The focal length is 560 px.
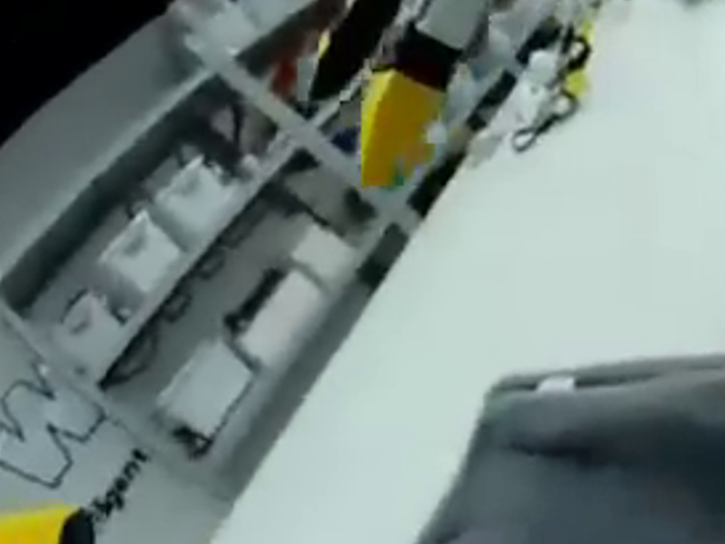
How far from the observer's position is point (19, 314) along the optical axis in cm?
235.7

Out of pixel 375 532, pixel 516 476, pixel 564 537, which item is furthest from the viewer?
pixel 375 532

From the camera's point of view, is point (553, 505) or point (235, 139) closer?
point (553, 505)

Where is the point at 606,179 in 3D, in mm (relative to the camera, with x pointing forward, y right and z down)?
(620, 287, -110)

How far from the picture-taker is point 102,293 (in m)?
2.26

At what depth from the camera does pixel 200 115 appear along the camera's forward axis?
2.90m

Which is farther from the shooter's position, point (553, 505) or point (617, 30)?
point (617, 30)

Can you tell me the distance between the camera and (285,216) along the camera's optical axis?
10.360 ft

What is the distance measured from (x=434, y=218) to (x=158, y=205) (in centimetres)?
135.1

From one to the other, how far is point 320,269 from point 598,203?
7.223 feet

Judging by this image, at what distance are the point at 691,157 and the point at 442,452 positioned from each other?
37.6 cm

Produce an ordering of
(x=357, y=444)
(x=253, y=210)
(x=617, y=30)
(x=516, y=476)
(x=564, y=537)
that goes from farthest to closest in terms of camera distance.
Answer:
(x=253, y=210), (x=617, y=30), (x=357, y=444), (x=516, y=476), (x=564, y=537)

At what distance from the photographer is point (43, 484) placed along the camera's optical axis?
2202 mm

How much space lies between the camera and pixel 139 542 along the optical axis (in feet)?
7.51

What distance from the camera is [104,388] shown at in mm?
2472

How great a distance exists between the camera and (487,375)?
550mm

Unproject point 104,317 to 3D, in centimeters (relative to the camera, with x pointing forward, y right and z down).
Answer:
(215.5, -105.7, 18.3)

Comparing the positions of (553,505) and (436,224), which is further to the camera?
(436,224)

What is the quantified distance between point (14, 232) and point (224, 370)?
1.34m

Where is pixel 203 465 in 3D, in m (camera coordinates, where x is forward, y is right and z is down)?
(2.029, -0.619, 0.736)

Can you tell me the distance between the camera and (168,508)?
2.40 meters

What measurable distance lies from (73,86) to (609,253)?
3.24 m

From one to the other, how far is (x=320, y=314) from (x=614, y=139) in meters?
1.94
